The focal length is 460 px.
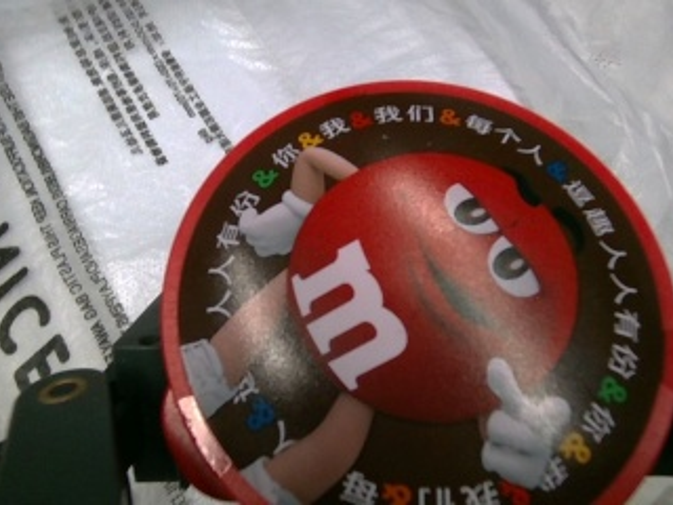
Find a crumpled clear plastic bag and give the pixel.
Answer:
[640, 85]

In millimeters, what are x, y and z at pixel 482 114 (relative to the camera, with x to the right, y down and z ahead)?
(20, -18, 60)

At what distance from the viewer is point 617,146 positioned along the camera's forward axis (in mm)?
157

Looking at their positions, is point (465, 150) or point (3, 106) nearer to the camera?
point (465, 150)

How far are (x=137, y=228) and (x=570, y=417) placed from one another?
0.420ft

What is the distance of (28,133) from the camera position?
15.0cm

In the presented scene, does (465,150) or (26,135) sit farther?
(26,135)

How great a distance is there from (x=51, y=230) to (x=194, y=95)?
0.063 metres

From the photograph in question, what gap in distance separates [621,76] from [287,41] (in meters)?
0.126

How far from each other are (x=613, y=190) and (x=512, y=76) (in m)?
0.120

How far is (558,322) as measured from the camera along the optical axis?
5.0 cm

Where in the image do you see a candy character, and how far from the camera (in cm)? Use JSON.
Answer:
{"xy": [419, 306], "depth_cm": 5.0}

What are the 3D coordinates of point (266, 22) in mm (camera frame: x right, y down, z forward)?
(-26, -85, 170)

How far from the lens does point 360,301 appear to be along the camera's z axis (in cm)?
5.1

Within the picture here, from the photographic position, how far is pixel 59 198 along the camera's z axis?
14.3cm

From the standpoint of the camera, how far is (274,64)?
163 mm

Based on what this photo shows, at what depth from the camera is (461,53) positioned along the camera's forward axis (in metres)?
0.163

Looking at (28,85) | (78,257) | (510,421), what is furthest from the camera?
(28,85)

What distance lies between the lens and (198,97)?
157 mm
